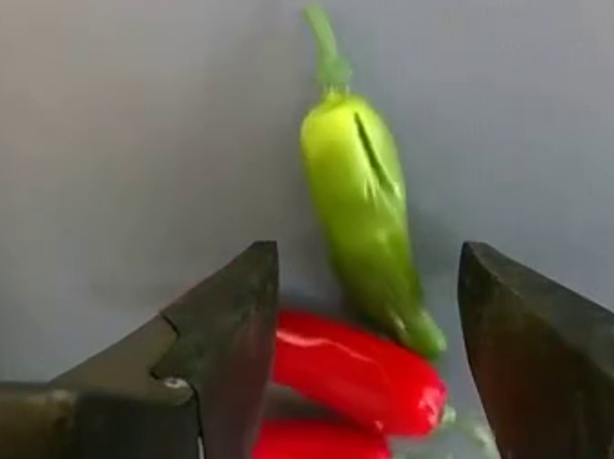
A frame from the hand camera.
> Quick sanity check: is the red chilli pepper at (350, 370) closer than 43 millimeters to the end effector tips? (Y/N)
Y
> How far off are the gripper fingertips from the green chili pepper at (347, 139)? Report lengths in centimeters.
2.7
